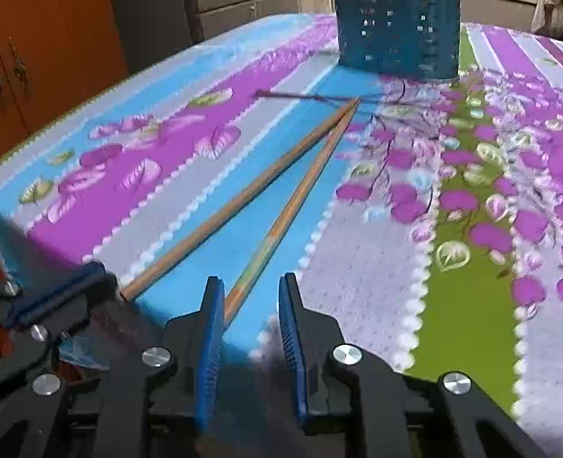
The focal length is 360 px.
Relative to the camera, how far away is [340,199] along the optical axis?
201 mm

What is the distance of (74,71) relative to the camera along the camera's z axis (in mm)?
798

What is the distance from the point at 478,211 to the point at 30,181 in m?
0.353

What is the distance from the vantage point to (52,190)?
0.251 meters

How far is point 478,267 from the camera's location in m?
0.151

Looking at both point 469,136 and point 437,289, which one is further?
point 469,136

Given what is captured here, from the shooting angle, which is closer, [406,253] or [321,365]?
[321,365]

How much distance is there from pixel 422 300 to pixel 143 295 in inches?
4.97

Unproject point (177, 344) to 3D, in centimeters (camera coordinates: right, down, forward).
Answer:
(-2.7, 3.1, 8.9)

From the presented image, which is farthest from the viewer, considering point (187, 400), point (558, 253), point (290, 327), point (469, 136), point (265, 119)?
point (265, 119)

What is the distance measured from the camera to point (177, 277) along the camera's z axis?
0.552 feet

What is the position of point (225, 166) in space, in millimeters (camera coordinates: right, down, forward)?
(-38, -43, 242)

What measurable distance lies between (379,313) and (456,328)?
1.32 inches

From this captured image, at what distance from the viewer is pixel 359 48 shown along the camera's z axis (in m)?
0.357

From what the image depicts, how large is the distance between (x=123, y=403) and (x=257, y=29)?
726 mm

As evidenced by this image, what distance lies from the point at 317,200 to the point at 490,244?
0.099 meters

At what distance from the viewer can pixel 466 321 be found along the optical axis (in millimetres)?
131

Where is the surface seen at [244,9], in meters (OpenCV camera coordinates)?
(-0.113, -0.721, 1.022)

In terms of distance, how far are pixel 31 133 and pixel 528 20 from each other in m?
2.016

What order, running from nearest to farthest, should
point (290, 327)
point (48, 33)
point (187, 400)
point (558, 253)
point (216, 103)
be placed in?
1. point (187, 400)
2. point (290, 327)
3. point (558, 253)
4. point (216, 103)
5. point (48, 33)

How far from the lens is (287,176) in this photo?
0.224 m

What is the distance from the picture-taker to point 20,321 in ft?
0.407

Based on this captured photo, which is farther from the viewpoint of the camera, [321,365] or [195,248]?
[195,248]
